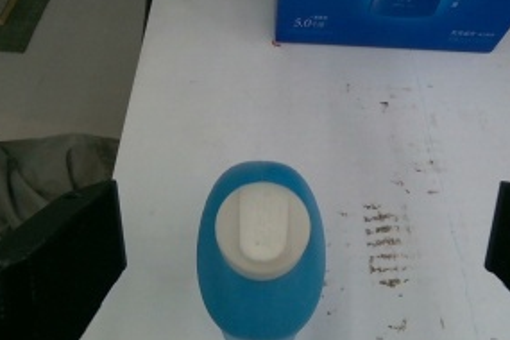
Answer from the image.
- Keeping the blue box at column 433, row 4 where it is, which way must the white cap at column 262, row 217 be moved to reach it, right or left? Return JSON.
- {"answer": "right"}
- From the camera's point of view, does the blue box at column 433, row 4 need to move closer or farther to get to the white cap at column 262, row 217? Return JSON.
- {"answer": "closer"}
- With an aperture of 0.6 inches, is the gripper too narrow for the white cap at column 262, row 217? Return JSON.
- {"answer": true}
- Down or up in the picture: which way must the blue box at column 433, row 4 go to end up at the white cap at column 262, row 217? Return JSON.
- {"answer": "down"}
